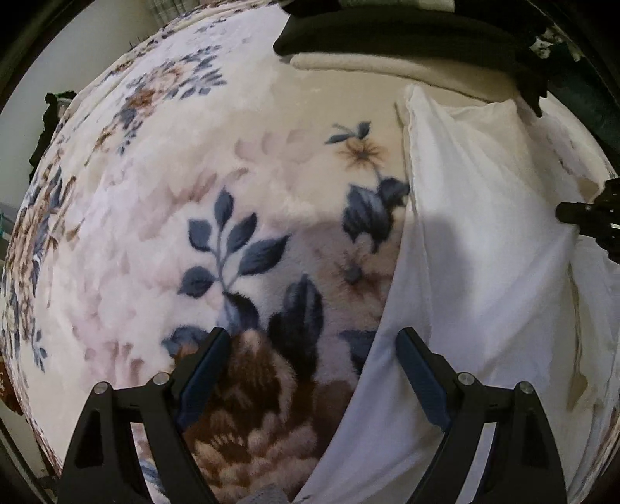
the surface at (200,179) distance to camera ... 14 cm
plush floral blanket (x, y) ... (240,216)
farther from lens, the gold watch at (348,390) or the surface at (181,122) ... No gold watch in view
